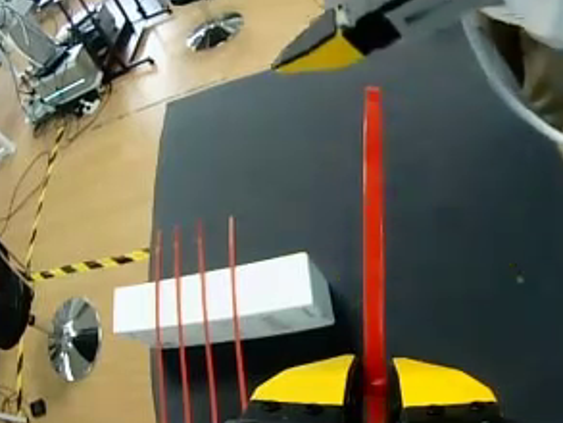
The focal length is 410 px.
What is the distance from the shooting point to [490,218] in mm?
516

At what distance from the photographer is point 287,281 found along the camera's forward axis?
454 mm

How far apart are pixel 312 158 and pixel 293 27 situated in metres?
1.83

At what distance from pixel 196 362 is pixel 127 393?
1133 millimetres

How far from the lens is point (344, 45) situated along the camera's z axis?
0.19 meters

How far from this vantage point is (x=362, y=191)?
606mm

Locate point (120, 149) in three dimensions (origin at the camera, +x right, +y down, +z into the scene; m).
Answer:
(-0.913, -0.324, 2.130)

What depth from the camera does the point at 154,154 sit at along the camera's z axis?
2012 millimetres

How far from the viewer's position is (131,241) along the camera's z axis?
1783 mm

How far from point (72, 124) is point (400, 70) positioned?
7.945 ft

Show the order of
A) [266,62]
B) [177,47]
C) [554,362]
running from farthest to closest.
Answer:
[177,47] → [266,62] → [554,362]

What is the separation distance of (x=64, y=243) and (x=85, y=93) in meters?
1.06

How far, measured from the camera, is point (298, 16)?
2.26 metres

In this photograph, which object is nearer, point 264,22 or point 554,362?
point 554,362

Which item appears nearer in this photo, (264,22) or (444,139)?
(444,139)

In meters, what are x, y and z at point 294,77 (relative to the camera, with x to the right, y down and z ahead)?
(0.020, -0.262, 0.776)

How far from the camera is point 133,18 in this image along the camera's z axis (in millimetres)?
2846

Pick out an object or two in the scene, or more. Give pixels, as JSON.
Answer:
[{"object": "red tape", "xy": [371, 231]}]
